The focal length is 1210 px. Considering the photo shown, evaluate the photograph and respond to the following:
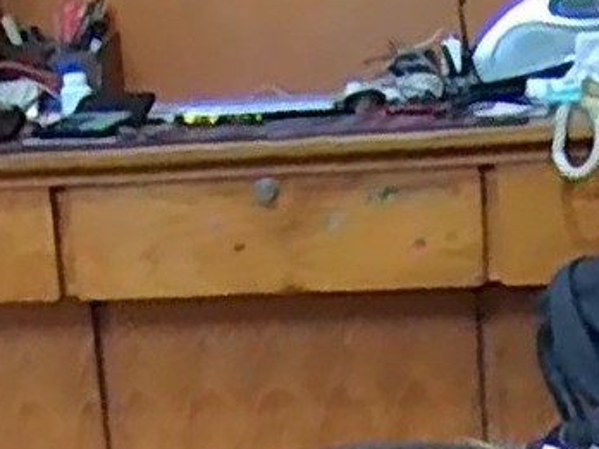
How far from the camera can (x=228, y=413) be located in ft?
5.593

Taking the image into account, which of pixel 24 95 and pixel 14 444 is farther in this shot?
pixel 24 95

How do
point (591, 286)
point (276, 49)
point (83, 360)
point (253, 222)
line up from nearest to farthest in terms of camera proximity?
point (591, 286), point (253, 222), point (83, 360), point (276, 49)

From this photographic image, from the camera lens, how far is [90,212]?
62.02 inches

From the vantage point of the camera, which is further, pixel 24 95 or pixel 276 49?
pixel 276 49

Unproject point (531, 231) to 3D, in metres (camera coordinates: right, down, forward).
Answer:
(0.281, 0.008, 1.475)

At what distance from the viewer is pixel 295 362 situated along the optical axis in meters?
1.657

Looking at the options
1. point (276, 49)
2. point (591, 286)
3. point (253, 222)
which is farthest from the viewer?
point (276, 49)

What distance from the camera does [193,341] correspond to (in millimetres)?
1676

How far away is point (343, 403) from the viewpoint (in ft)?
5.415

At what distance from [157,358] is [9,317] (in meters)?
0.212

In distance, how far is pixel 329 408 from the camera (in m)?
1.664

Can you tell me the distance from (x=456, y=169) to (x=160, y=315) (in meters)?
0.470

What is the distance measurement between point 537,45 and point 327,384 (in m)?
0.563

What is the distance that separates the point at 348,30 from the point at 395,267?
732mm

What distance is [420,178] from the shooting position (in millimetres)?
1487

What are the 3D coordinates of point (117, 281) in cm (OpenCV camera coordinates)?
(-24.1, 7.5, 160.6)

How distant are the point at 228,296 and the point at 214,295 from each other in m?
0.020

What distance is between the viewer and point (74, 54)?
2.236 m

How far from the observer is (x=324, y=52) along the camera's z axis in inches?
85.48

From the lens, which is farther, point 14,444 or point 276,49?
point 276,49

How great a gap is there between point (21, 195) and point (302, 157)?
1.212ft

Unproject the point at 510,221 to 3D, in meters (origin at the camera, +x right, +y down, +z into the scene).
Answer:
(0.257, -0.004, 1.481)
